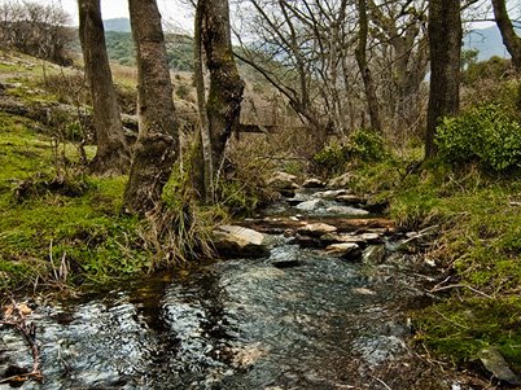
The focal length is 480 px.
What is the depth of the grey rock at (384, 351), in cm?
341.2
